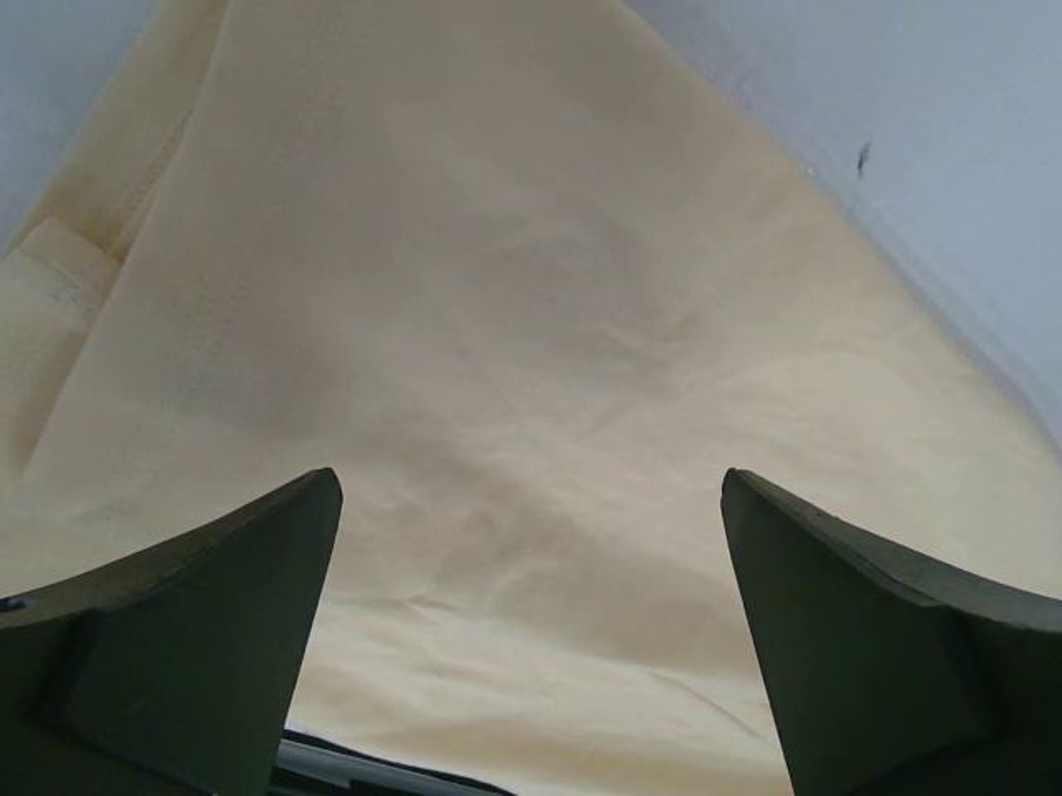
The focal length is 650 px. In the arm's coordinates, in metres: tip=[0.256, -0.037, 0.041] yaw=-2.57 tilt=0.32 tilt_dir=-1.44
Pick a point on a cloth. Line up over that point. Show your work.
Cloth: pixel (458, 252)
Going straight down, the gripper lands at: (513, 411)
Error right in the picture ≈ -0.012 m
Error up in the picture ≈ 0.044 m
Picture right, in the arm's axes = (cos(yaw), sin(yaw)) = (cos(-2.57), sin(-2.57)) = (-0.841, -0.541)
Picture up, in the arm's axes = (-sin(yaw), cos(yaw)) = (0.541, -0.841)
Move = error right * picture right + error up * picture up = -0.012 * (-0.841, -0.541) + 0.044 * (0.541, -0.841) = (0.034, -0.031) m
Target = tip + move = (0.256, -0.037) + (0.034, -0.031) = (0.290, -0.068) m
Distance to move = sqrt(0.034^2 + (-0.031)^2) = 0.046 m
Already lined up (within 0.02 m)? 0.046 >= 0.02, so no
